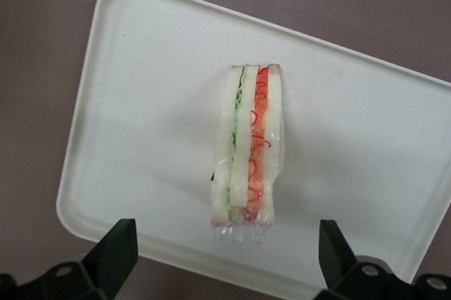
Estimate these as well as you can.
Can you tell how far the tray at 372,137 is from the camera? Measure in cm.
It's roughly 30.2 cm from the lens.
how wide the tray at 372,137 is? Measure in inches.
Approximately 10.6 in.
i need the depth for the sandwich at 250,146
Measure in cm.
About 23.6 cm from the camera.
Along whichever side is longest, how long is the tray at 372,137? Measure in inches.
Somewhere around 15.1 in.
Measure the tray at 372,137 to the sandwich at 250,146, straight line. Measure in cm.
That's roughly 13.5 cm.
